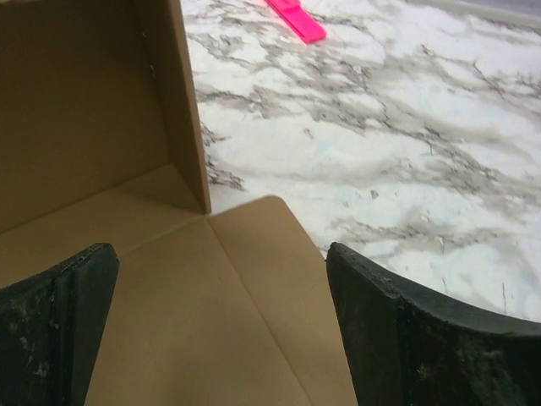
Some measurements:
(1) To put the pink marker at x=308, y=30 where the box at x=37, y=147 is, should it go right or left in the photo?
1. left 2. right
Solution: 1.
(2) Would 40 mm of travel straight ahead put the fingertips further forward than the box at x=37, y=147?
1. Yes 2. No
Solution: 2.
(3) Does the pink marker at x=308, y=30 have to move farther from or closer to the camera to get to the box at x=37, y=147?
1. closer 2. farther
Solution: 1.
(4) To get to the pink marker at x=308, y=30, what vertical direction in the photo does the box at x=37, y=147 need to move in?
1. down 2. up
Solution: 2.
